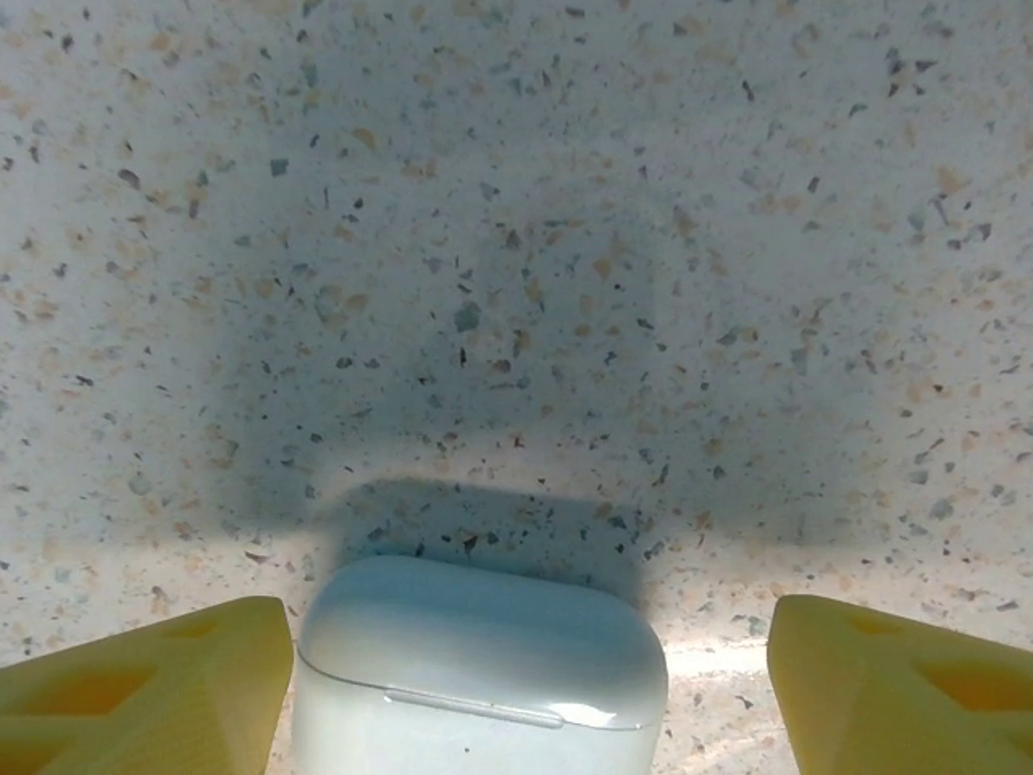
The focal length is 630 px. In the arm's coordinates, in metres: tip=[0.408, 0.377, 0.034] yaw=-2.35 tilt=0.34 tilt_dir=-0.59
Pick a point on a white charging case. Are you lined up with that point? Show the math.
White charging case: at (481, 670)
Going straight down, the gripper lands at: (528, 622)
Gap right in the picture: about -0.006 m
Gap up in the picture: about -0.006 m
Picture right, in the arm's axes = (cos(yaw), sin(yaw)) = (cos(-2.35), sin(-2.35)) = (-0.703, -0.711)
Picture up, in the arm's axes = (-sin(yaw), cos(yaw)) = (0.711, -0.703)
Move = gap right * picture right + gap up * picture up = -0.006 * (-0.703, -0.711) + (-0.006) * (0.711, -0.703) = (0.000, 0.008) m
New position = tip + move = (0.408, 0.377) + (0.000, 0.008) = (0.408, 0.385) m
Distance to move = sqrt(0.000^2 + 0.008^2) = 0.008 m
Lined up (within 0.02 m)? 0.008 < 0.02, so yes
